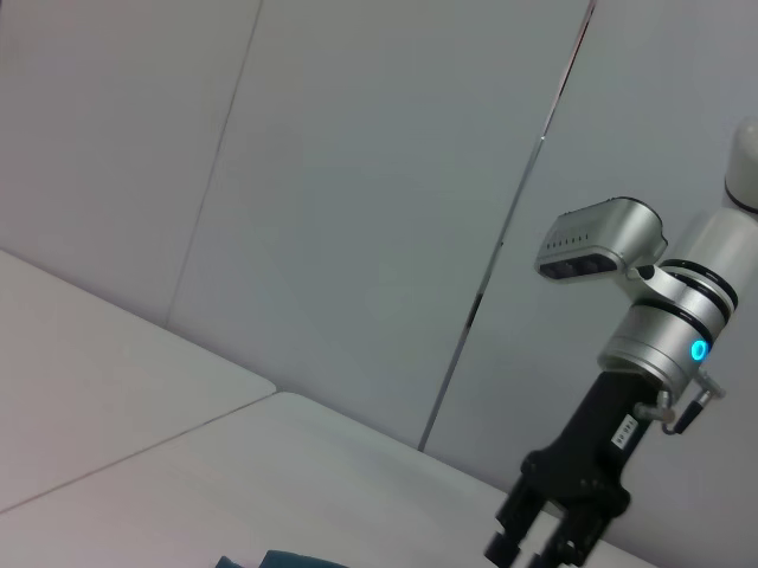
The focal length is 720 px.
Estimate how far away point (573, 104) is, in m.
0.784
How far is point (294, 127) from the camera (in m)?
0.894
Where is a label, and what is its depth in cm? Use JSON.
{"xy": [622, 437], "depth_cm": 45.4}
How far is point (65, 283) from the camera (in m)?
1.012
